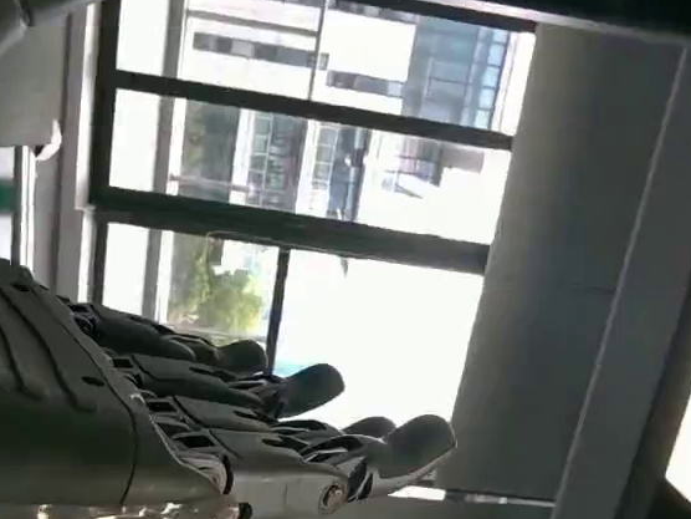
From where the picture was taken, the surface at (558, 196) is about 7 ft away.
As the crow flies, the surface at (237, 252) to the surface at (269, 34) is 3 ft.
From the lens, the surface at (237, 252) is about 7 ft away.
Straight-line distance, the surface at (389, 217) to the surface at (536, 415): 3 ft.
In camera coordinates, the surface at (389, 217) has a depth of 8 ft.
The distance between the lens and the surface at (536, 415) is 7 ft.
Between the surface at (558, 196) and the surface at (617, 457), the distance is 4 ft.
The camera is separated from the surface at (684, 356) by 7 ft.
